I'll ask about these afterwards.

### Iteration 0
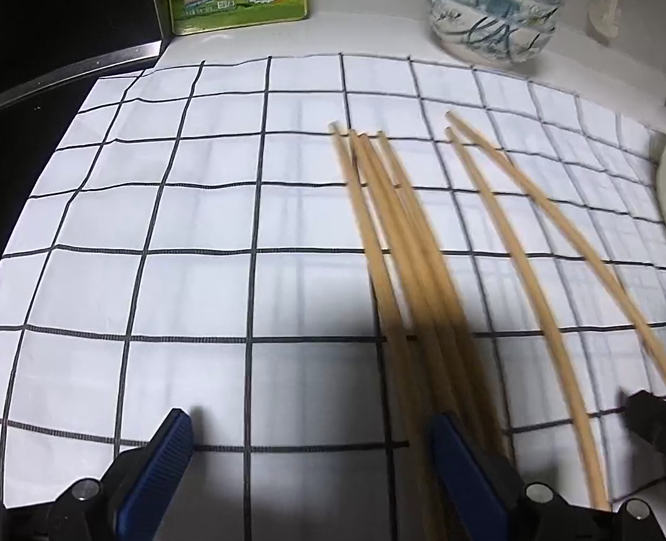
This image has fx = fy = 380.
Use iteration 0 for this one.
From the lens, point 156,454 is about eight centimetres away.

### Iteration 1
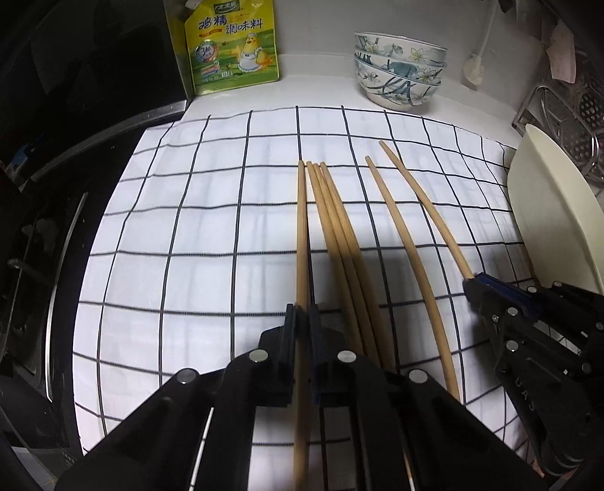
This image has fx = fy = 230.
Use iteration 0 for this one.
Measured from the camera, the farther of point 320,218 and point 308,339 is point 320,218.

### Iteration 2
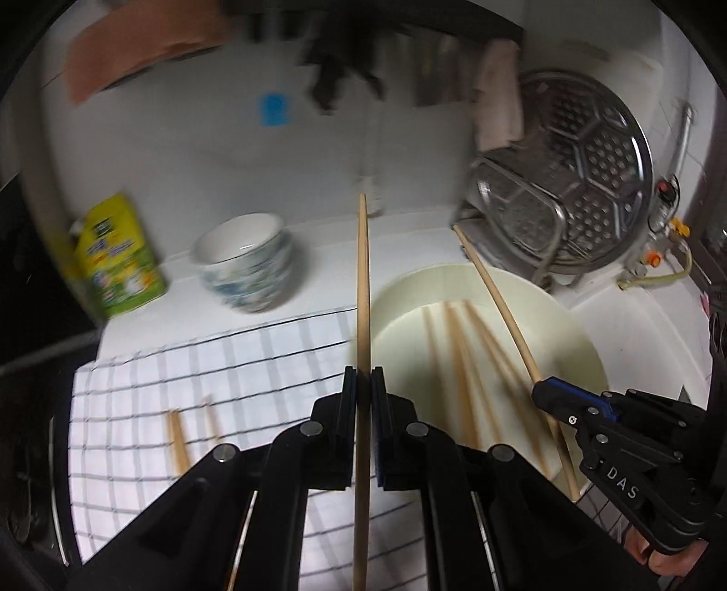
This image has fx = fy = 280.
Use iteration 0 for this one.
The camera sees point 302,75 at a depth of twenty-two centimetres.

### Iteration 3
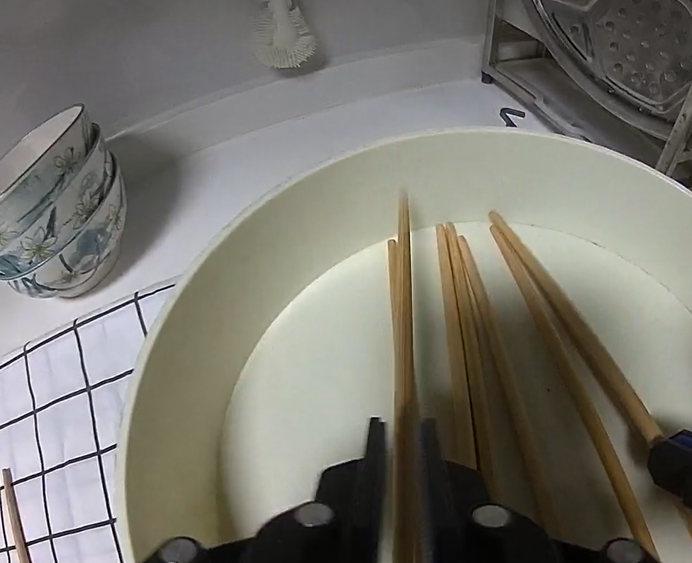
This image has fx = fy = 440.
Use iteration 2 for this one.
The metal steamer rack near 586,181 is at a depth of twenty-five centimetres.
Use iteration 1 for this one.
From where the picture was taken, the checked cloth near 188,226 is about fifteen centimetres away.
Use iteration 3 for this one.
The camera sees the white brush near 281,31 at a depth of twenty-nine centimetres.
